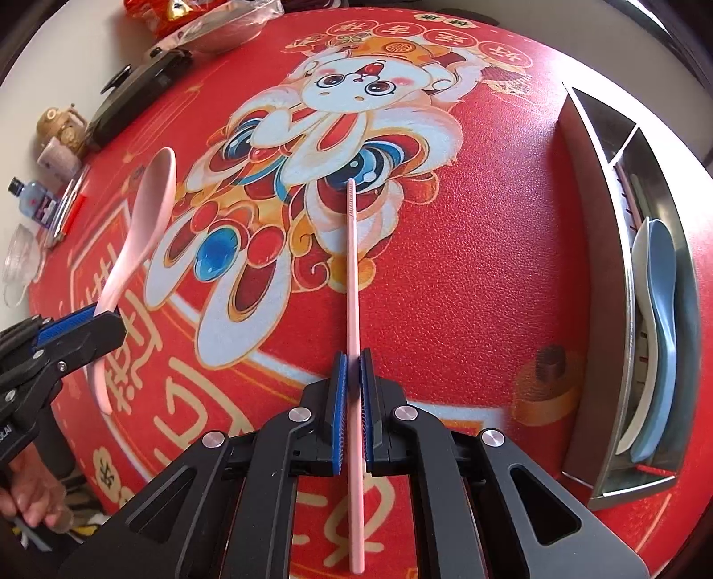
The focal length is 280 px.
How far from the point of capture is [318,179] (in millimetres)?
163

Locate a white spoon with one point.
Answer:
[642, 285]

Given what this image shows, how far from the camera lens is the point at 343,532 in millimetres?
101

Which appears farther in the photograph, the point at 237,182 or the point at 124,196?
the point at 124,196

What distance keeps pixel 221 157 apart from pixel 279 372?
0.180m

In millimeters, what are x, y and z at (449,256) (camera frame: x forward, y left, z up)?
(135, -50, 20)

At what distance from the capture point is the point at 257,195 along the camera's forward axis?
16.8cm

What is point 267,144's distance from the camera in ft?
0.601

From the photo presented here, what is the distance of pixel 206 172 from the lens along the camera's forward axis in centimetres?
18.8

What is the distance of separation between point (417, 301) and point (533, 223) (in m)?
0.087

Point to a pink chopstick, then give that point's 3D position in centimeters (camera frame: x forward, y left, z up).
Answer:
[351,249], at (14.1, 0.0, 2.4)

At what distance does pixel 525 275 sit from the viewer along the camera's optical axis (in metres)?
0.124

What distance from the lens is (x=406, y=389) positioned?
4.72 inches

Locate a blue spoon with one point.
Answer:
[664, 321]

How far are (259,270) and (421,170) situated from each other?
0.375 feet

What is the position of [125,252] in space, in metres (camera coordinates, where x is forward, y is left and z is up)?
(0.101, 0.112, 0.022)

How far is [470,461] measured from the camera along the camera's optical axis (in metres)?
0.062

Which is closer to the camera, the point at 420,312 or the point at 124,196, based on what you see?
the point at 420,312

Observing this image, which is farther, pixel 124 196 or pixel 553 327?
pixel 124 196
